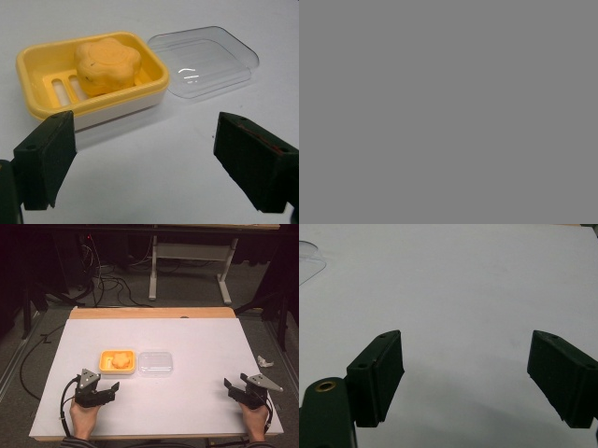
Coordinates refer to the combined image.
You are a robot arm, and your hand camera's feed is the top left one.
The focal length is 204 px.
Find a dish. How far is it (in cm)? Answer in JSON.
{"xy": [41, 76], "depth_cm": 20.5}
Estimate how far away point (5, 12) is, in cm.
29.5
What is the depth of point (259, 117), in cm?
22.0
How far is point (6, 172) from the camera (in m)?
0.060
